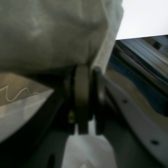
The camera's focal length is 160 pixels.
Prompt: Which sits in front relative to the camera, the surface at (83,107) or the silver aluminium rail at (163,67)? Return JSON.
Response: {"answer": "surface at (83,107)"}

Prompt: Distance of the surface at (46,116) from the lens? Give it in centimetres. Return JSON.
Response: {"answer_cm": 7.3}

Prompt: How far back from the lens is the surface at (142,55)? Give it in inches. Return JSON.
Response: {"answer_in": 32.7}

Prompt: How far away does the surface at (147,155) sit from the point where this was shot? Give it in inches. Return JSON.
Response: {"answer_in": 2.1}

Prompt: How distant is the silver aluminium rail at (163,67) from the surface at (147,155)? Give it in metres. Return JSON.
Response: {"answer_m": 0.820}

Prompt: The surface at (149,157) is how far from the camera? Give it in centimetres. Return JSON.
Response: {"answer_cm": 5.2}

